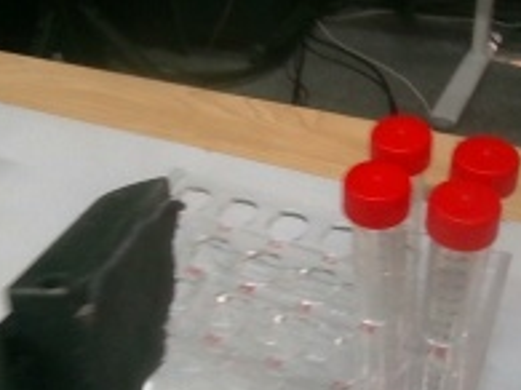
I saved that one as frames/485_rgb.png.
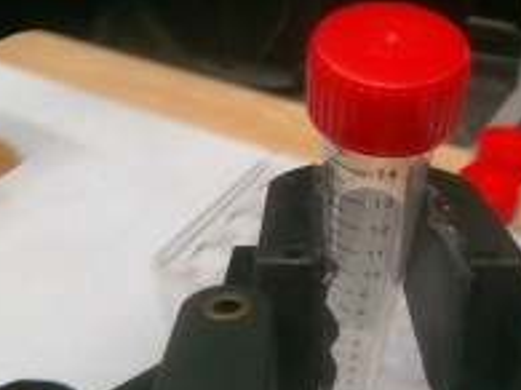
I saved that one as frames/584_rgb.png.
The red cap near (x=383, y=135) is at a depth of 0.060 metres.
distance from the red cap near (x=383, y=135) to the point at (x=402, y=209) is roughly 0.017 metres
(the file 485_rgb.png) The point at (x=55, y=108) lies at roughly 0.523 metres from the camera.
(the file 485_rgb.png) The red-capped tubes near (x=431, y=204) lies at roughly 0.161 metres from the camera.
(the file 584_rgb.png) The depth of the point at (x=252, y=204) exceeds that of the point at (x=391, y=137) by 0.199 metres.
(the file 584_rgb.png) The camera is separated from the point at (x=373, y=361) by 0.093 metres.
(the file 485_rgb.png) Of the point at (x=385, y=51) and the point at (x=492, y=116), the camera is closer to the point at (x=492, y=116).
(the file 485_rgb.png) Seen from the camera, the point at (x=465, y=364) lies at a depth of 0.181 metres.
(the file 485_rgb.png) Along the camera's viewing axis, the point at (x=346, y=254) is 0.228 metres out.
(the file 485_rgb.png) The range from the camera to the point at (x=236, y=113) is 0.479 metres.
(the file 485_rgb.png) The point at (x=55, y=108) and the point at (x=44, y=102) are 0.015 metres apart.
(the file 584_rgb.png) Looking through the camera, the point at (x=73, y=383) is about 0.278 metres away.
